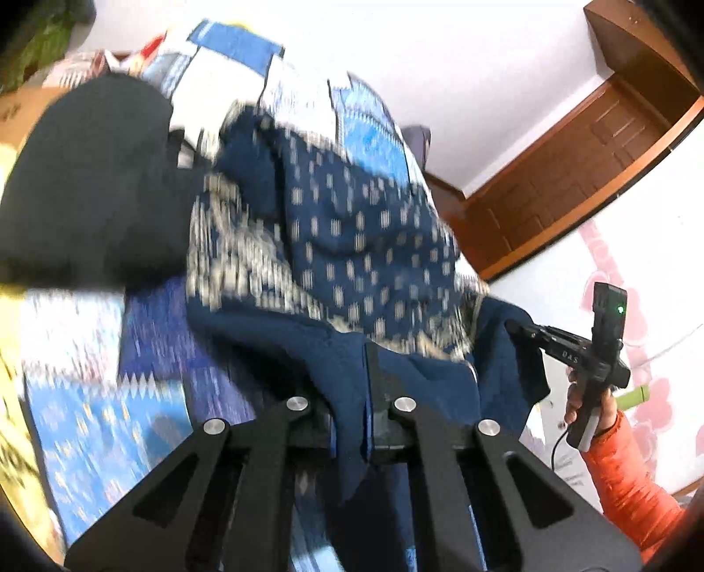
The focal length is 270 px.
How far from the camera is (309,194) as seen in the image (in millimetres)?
261

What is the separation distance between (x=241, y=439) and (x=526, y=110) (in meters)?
2.294

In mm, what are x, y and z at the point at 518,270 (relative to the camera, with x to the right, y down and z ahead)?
(843, -64, 1188)

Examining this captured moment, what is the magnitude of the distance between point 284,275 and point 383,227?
113 mm

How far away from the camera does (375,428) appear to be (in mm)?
71

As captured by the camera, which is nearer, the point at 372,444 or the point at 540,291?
the point at 372,444

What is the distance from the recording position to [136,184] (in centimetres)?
16.0

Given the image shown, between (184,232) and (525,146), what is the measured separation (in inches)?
93.06

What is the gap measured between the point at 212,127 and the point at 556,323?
139.0cm

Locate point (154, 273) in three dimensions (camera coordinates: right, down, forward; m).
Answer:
(-0.171, -0.008, 0.188)

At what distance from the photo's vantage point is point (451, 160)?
1839mm

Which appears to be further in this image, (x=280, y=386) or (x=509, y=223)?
(x=509, y=223)

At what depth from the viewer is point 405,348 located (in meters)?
0.264

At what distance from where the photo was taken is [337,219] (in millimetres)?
266

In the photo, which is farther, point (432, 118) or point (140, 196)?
point (432, 118)

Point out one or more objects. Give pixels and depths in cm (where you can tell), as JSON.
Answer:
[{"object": "wooden door", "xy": [572, 168]}, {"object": "black cloth", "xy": [88, 185]}, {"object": "navy garment", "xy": [334, 229], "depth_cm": 26.4}]

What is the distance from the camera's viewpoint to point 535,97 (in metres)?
1.271

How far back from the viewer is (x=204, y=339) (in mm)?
194
